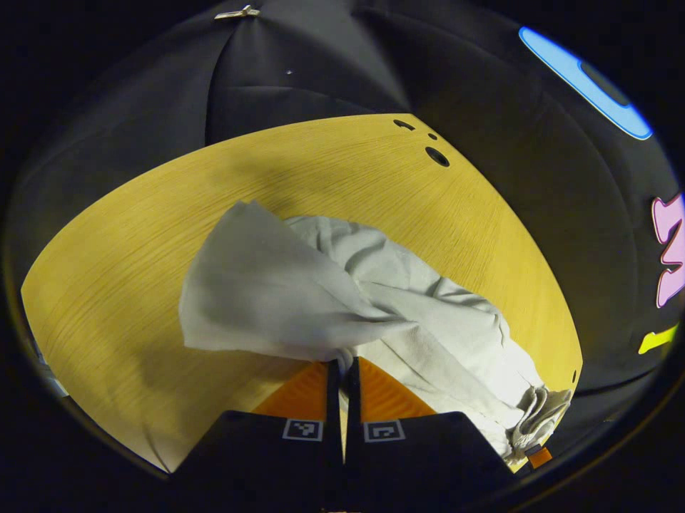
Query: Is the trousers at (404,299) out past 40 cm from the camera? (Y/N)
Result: N
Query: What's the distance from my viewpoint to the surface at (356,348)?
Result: 13.4 cm
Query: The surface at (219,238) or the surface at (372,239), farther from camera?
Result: the surface at (372,239)
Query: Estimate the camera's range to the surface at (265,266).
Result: 13.8 cm
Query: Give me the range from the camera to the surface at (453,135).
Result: 39.2 cm
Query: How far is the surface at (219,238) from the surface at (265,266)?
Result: 3.9 cm
